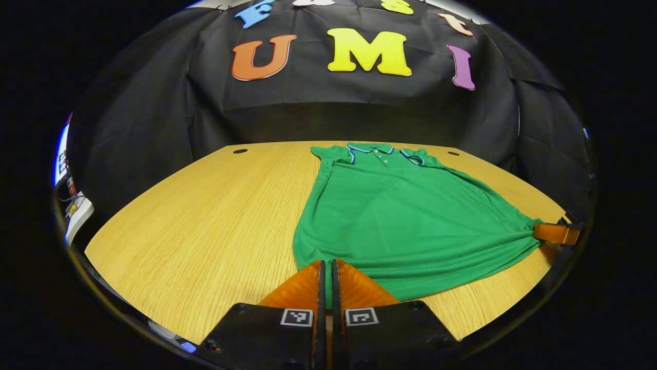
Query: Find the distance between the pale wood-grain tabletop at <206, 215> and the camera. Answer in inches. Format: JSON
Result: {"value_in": 7.5}
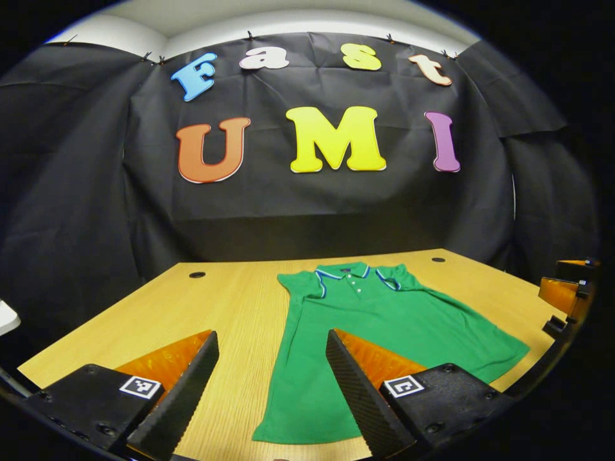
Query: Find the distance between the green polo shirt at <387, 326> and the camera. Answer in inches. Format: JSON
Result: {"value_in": 12.0}
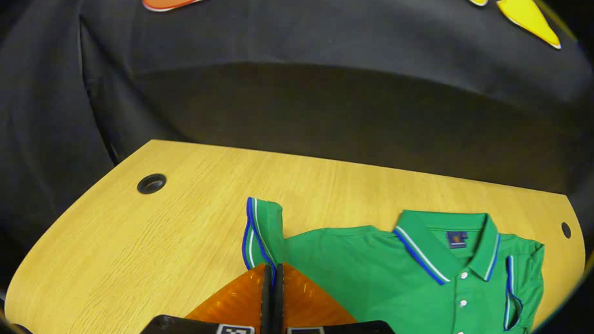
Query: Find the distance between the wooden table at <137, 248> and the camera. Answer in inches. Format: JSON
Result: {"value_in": 7.6}
